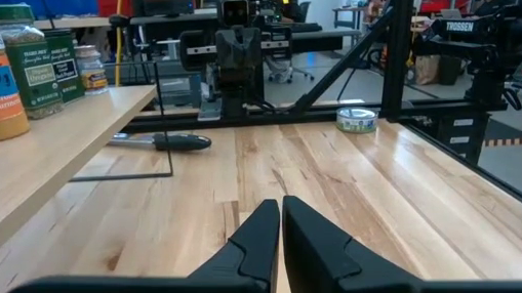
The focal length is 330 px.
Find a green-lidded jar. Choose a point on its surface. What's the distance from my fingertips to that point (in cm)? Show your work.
Where the fingertips would meet: pixel (283, 213), depth ≈ 11.0 cm
Green-lidded jar: pixel (57, 37), depth ≈ 37.8 cm
Forward = object depth - fingertip depth = 37.8 - 11.0 = 26.8 cm
Right of the fingertips ≈ -23.4 cm
Down from the fingertips ≈ -15.5 cm
Total distance = √(forward² + right² + down²) = √(26.8² + (-23.4)² + (-15.5)²) = 38.8 cm
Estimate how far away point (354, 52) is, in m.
0.74
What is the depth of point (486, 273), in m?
0.32
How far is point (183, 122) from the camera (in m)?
0.75
